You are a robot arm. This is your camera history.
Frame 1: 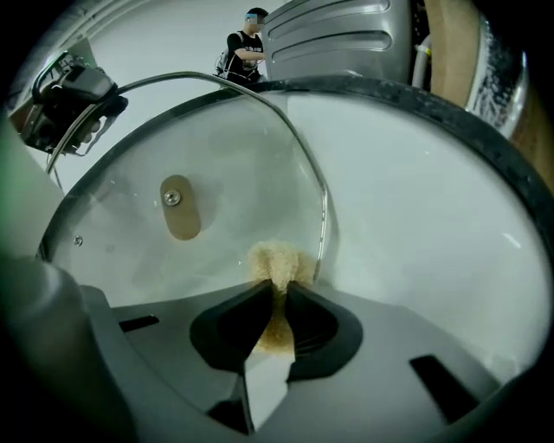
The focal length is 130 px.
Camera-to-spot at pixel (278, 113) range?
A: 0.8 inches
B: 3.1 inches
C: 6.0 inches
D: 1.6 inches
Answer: C
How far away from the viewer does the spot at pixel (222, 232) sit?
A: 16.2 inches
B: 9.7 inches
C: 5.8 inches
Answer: C
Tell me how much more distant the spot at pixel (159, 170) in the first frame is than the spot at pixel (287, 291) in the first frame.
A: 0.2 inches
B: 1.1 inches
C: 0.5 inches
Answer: B
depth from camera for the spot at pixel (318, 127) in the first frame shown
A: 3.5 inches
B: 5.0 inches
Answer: B
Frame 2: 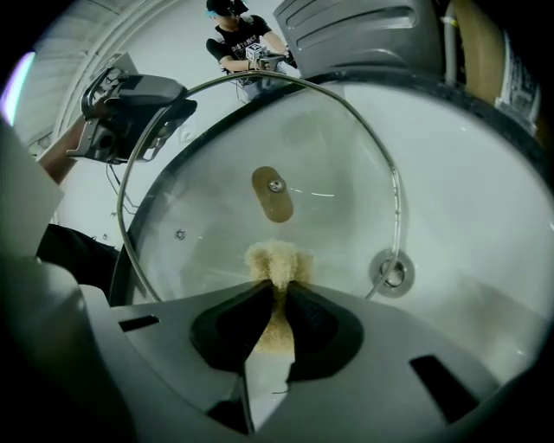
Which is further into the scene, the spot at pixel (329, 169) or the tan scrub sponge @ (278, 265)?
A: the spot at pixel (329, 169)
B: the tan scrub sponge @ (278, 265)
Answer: A
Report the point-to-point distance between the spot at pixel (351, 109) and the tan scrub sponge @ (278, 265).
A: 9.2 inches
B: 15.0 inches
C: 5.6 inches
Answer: A
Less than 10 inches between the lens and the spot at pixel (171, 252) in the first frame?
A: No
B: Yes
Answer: B
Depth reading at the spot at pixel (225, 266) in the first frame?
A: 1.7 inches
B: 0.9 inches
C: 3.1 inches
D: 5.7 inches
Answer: D
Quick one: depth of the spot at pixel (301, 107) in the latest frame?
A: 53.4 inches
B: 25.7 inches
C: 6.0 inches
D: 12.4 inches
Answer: C
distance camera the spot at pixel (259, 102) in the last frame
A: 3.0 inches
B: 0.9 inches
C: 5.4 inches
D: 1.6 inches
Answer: C
